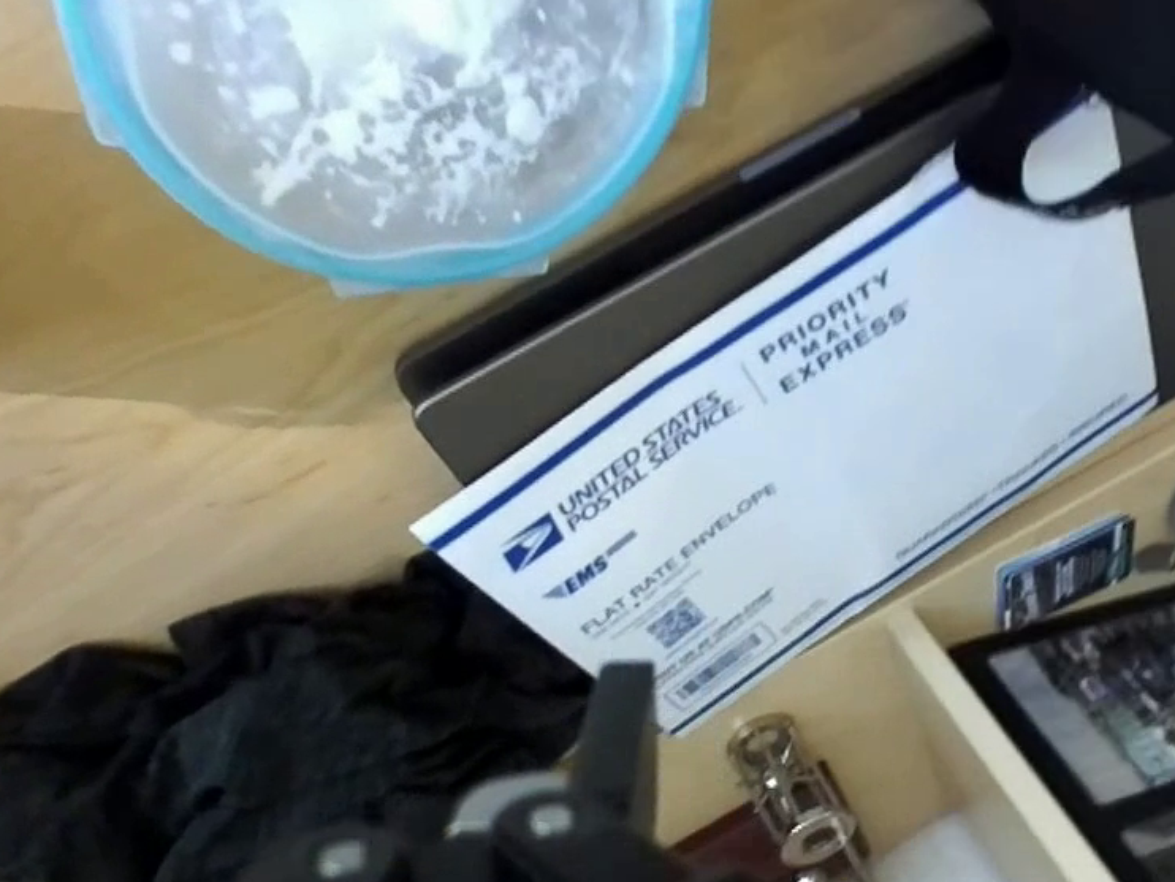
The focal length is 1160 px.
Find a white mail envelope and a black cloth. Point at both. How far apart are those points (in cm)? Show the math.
White mail envelope: at (835, 426), depth ≈ 50.8 cm
Black cloth: at (284, 729), depth ≈ 44.8 cm
Offset across the image ≈ 25.0 cm
Depth offset = 50.8 − 44.8 = 6.0 cm
Total distance = √(offset across the image² + depth offset²) = √(25.0² + 6.0²) = 25.7 cm
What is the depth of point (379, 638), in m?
0.473
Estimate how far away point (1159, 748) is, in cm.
65.5
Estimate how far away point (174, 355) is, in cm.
40.4
